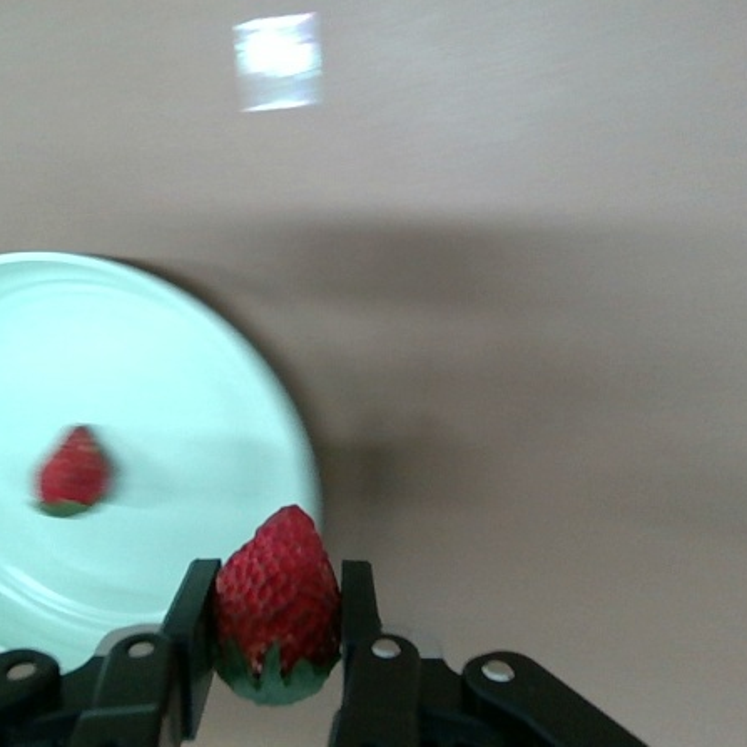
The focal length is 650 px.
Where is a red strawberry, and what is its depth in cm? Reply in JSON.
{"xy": [274, 589], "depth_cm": 13.0}
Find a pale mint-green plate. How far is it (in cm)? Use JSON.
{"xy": [10, 350], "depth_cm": 26.7}
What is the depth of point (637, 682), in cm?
27.4
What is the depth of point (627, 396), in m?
0.24
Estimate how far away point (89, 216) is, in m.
0.25
